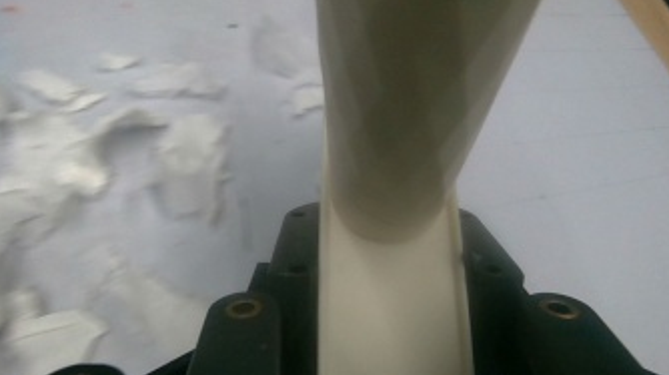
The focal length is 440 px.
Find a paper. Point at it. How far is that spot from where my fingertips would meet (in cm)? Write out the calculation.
Where the fingertips would meet: pixel (376, 253), depth ≈ 11.2 cm
Paper: pixel (193, 149), depth ≈ 16.1 cm
Ahead = object depth - fingertip depth = 16.1 - 11.2 = 4.9 cm
Right of the fingertips ≈ -6.4 cm
Down from the fingertips ≈ -3.6 cm
Distance = sqrt(ahead^2 + right^2 + down^2) = sqrt(4.9^2 + (-6.4)^2 + (-3.6)^2) = 8.8 cm
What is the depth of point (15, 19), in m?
0.166
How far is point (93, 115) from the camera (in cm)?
15.6
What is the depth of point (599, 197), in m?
0.213
